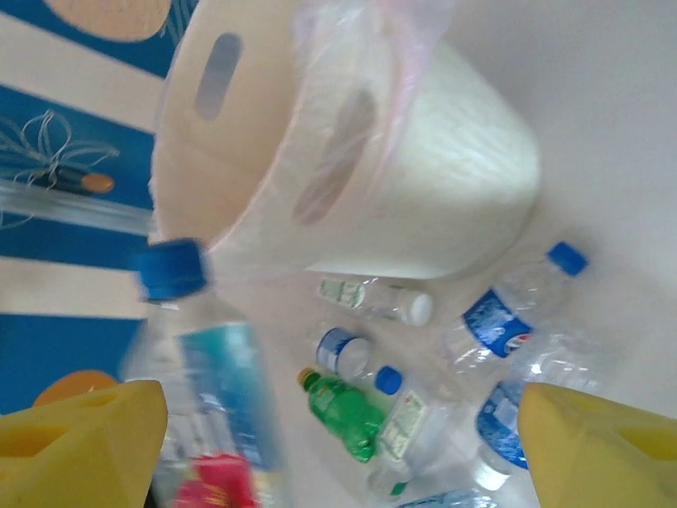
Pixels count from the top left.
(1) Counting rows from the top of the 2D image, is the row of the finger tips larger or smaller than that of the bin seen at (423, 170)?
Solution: larger
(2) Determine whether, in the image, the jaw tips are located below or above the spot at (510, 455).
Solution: above
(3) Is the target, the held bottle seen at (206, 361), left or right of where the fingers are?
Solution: left
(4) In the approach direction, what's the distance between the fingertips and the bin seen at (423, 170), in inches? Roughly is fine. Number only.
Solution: 8
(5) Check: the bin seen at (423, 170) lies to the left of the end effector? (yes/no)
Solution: no
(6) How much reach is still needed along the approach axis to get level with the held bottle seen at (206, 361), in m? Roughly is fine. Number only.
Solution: 0.06
